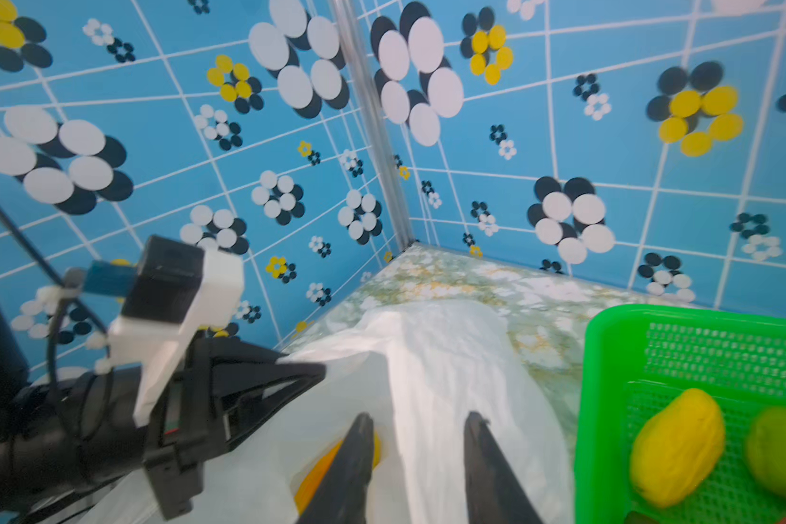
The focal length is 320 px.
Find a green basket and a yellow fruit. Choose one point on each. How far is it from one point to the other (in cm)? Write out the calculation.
Green basket: pixel (656, 351), depth ≈ 40.6 cm
Yellow fruit: pixel (678, 448), depth ≈ 30.7 cm
Gap in the image plane ≈ 7.8 cm
Depth gap = 40.6 - 30.7 = 9.9 cm
Distance = sqrt(gap in the image plane^2 + depth gap^2) = sqrt(7.8^2 + 9.9^2) = 12.6 cm
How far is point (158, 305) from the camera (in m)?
0.156
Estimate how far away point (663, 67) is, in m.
0.429
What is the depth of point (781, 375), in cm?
35.1
